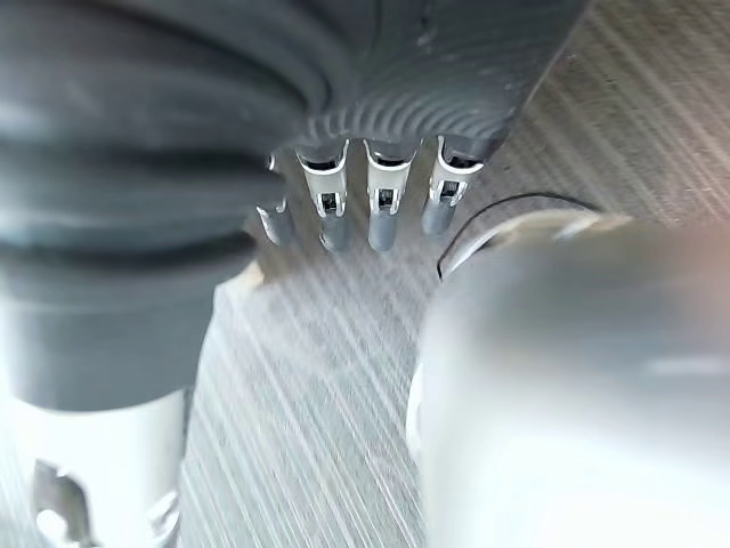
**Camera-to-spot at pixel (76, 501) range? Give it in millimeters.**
~50mm

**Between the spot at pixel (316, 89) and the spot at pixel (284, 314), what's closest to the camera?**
the spot at pixel (316, 89)

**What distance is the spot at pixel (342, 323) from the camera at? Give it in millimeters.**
~603mm

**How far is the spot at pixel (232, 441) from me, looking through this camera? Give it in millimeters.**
~678mm

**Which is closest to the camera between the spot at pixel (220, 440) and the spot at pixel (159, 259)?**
the spot at pixel (159, 259)

